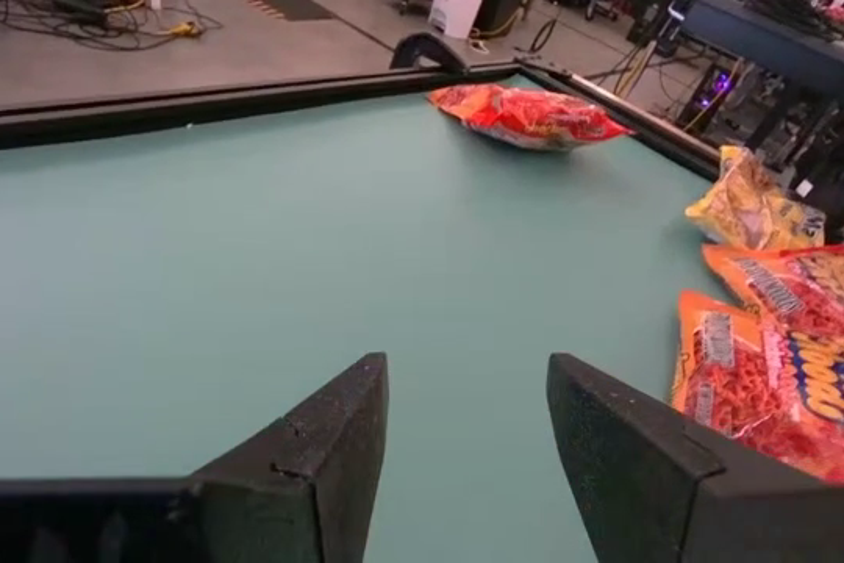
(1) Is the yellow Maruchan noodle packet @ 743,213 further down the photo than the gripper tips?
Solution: No.
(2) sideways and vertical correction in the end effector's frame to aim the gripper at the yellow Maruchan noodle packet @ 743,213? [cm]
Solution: Right by 26.0cm, down by 3.1cm.
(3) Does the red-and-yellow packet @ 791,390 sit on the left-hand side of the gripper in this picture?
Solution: No.
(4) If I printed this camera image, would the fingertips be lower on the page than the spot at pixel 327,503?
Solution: No.
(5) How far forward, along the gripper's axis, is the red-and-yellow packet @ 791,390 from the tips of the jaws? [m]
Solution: 0.109m.
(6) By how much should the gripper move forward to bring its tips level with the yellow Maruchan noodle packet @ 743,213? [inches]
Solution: 12.8in.
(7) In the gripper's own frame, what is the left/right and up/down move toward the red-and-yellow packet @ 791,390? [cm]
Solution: Right by 16.3cm, down by 7.1cm.
